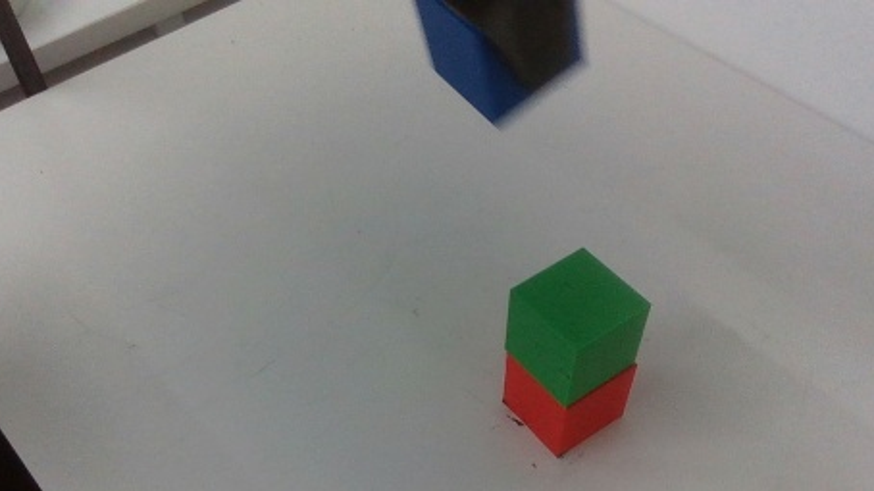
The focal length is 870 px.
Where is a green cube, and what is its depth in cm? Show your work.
Pixel: (578, 314)
Opposite edges: (528, 279), (622, 370)
Span in the image = sqrt((622 - 528)^2 + (370 - 279)^2) = 131 px
True span: about 6.9 cm
Depth = focal length * true span / span in the image = 870 * 6.9 / 131 = 45.8 cm
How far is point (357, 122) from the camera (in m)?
0.67
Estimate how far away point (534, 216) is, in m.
0.60
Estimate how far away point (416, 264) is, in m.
0.58
